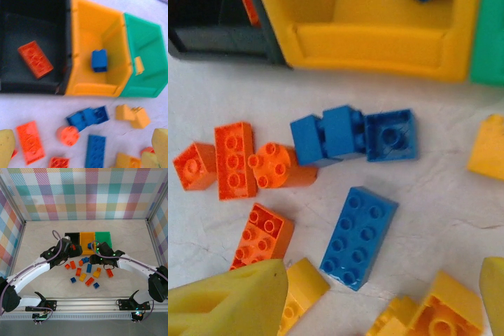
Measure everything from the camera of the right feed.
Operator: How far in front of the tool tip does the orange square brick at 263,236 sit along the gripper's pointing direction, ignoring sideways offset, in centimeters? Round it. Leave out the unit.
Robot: 10
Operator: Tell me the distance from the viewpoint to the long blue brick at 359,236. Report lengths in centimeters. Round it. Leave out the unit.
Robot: 18
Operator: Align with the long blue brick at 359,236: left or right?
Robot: left
